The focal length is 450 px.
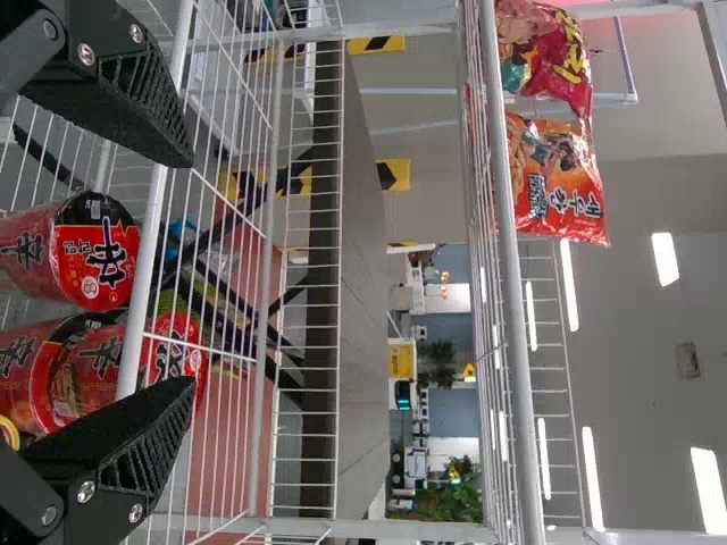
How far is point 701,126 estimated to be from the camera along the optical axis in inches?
62.13

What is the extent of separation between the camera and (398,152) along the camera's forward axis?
5.802ft

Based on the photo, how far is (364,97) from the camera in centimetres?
184.2

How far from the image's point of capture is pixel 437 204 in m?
1.954

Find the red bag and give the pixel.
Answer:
[557, 57]

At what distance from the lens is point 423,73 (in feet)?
5.978

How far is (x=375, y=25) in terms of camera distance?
26.61 inches
